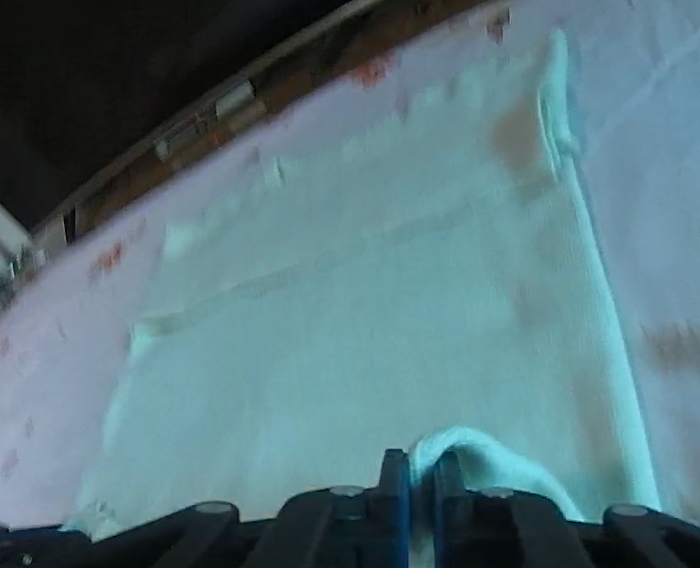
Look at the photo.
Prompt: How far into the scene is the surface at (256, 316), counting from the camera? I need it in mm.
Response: Its depth is about 411 mm.

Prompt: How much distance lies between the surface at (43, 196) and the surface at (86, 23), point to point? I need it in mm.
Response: Close to 513 mm.

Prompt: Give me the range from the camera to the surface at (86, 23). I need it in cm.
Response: I'd estimate 110.9 cm.

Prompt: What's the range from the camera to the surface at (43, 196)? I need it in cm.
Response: Somewhere near 144.0 cm.

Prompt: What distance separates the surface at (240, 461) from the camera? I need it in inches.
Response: Depth: 12.4 in.

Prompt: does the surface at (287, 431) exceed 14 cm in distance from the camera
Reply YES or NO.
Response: YES.

